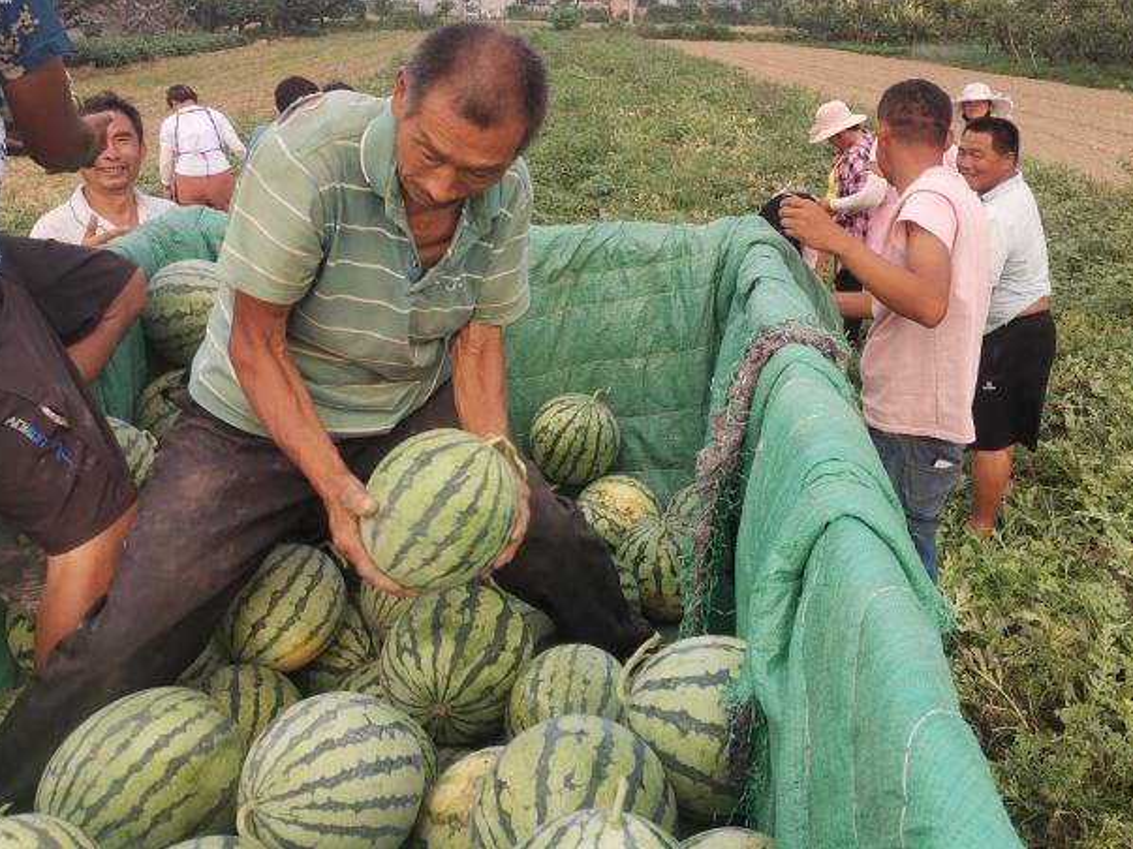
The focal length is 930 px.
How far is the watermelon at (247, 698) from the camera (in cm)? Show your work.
Edge pixels: (203, 677), (260, 736)
True size ≈ 20.3 cm
Size in the image = √((260 - 203)² + (736 - 677)²) = 82 px
Distance = focal length × true size / size in the image = 930 × 20.3 / 82 = 230.2 cm
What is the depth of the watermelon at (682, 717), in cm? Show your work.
Edge pixels: (698, 635), (698, 820)
True size ≈ 40.0 cm
Size in the image = 820 - 635 = 185 px
Distance = focal length × true size / size in the image = 930 × 40.0 / 185 = 201.1 cm
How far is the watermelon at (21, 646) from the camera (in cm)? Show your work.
Edge pixels: (21, 613), (21, 670)
True size ≈ 15.4 cm
Size in the image = 670 - 613 = 57 px
Distance = focal length × true size / size in the image = 930 × 15.4 / 57 = 251.3 cm
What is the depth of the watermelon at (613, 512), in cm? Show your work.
Edge pixels: (592, 529), (645, 484)
True size ≈ 25.2 cm
Size in the image = √((645 - 592)² + (529 - 484)²) = 70 px
Distance = focal length × true size / size in the image = 930 × 25.2 / 70 = 334.8 cm
